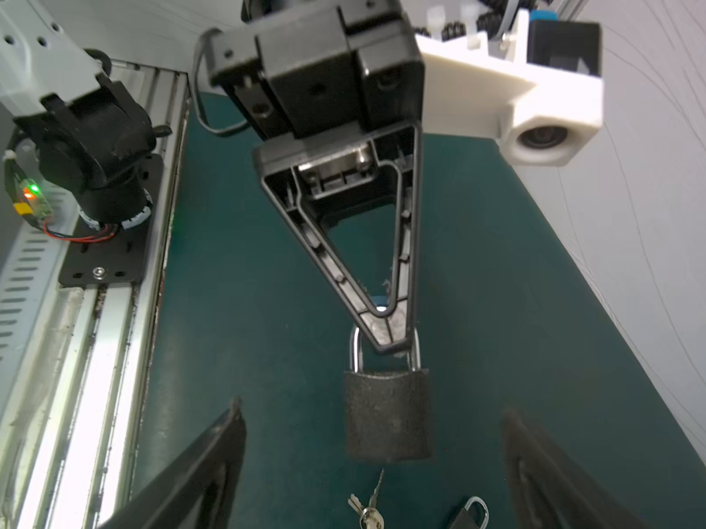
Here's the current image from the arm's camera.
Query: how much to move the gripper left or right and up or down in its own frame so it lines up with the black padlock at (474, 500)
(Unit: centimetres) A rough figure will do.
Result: right by 11 cm, down by 27 cm
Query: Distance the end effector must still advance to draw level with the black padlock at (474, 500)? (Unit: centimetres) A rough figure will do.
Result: 11 cm
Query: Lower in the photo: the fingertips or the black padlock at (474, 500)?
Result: the black padlock at (474, 500)
